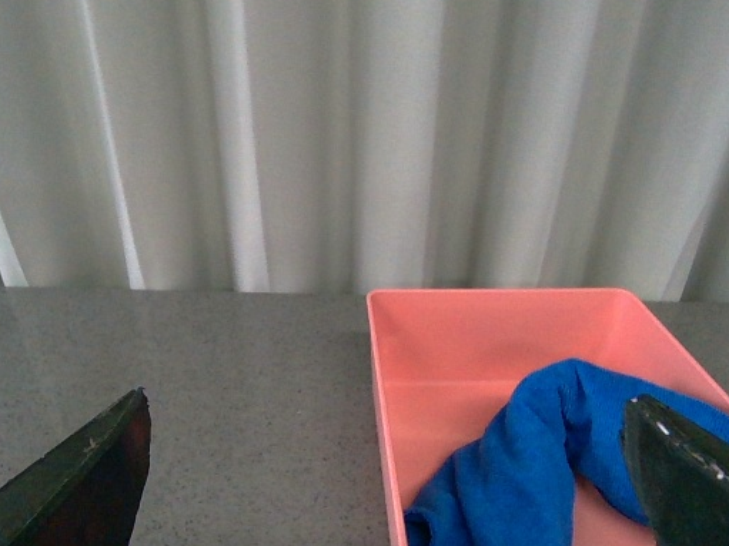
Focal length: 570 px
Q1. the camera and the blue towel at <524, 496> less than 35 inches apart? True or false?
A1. True

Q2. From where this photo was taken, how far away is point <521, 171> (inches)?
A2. Approximately 25.1 inches

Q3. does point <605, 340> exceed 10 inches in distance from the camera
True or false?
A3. True

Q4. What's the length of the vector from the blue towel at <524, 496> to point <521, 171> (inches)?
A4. Approximately 15.1 inches

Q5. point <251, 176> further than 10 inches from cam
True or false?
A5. True

